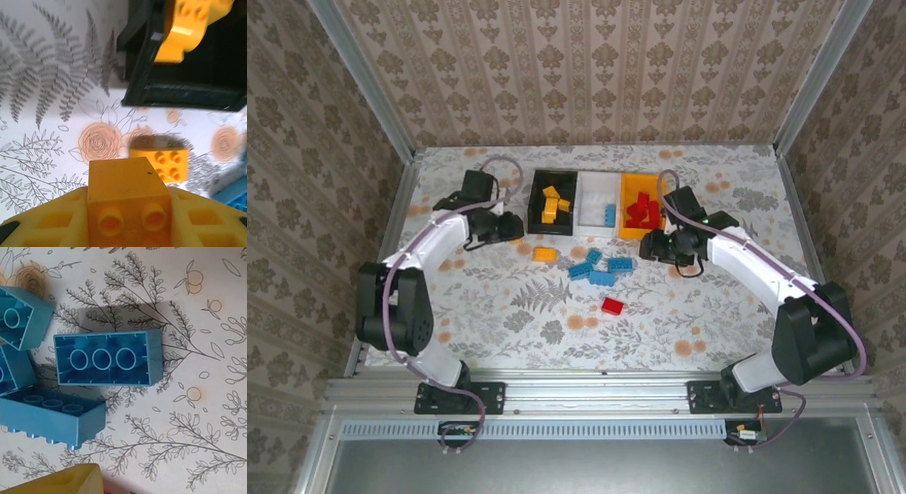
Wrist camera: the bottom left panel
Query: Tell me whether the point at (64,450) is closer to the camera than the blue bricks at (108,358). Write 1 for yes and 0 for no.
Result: 0
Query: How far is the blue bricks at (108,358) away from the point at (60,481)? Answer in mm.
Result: roughly 123 mm
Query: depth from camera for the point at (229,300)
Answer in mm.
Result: roughly 176 mm
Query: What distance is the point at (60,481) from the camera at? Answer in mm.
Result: roughly 84 mm
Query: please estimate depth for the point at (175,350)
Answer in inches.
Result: roughly 7.8 in
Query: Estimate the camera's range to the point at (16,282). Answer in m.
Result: roughly 0.245 m
